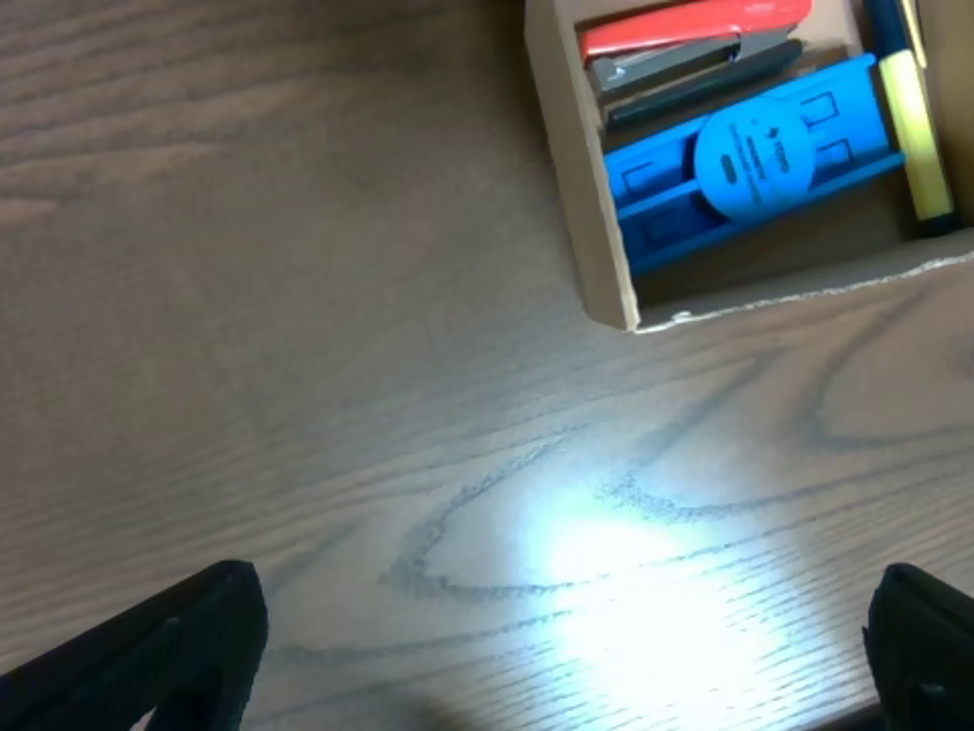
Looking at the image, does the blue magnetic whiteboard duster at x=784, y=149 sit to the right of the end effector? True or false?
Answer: True.
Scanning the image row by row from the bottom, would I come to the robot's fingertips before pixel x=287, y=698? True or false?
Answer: False.
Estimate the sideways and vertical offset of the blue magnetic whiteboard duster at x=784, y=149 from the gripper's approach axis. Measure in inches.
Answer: Right 3.8in, up 1.2in.
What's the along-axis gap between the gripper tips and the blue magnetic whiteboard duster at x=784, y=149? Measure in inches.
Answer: 8.8in.
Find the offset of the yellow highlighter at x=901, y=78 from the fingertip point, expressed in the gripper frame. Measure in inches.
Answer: Right 6.0in, up 2.3in, forward 9.9in.
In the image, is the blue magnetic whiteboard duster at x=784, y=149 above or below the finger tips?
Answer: Above.
